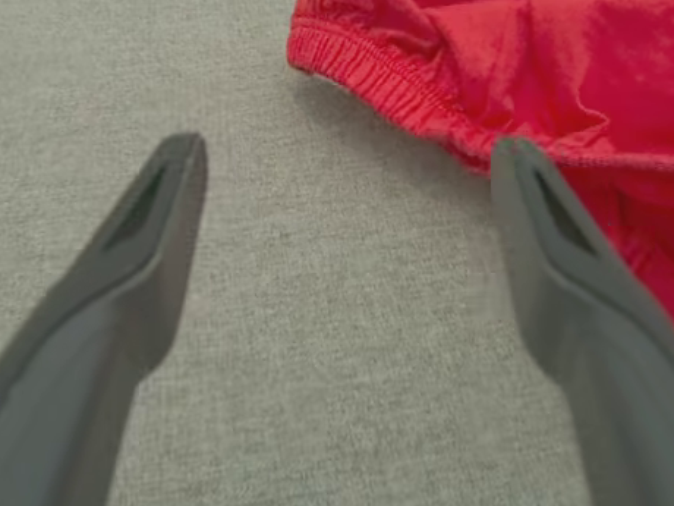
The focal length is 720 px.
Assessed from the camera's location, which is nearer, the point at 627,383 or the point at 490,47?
the point at 627,383

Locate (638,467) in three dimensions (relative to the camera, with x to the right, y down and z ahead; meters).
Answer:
(0.027, 0.019, 0.067)

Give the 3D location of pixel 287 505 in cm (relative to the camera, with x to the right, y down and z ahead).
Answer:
(-1.1, 5.7, 17.8)

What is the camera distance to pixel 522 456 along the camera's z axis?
0.606ft

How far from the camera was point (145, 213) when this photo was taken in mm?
89

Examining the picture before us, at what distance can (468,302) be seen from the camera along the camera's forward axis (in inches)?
8.24

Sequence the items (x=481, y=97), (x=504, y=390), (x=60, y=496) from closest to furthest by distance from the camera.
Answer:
(x=60, y=496)
(x=504, y=390)
(x=481, y=97)

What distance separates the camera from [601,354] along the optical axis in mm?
75

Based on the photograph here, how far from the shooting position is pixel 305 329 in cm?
20.4

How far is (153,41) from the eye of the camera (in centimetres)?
29.1

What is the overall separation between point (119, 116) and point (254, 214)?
0.072 meters

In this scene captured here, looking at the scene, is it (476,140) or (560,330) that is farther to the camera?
(476,140)

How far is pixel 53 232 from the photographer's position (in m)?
0.224

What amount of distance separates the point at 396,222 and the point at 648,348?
0.155m

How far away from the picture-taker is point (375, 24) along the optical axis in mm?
223

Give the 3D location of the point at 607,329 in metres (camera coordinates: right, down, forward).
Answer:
(0.028, 0.008, 0.076)

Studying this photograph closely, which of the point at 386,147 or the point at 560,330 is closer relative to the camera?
the point at 560,330

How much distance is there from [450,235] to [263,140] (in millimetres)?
75

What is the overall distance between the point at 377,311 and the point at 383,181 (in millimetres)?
50

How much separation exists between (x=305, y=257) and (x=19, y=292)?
0.274 feet

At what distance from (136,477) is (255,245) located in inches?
2.84

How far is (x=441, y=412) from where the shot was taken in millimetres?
191

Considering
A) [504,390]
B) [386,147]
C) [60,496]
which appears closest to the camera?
[60,496]
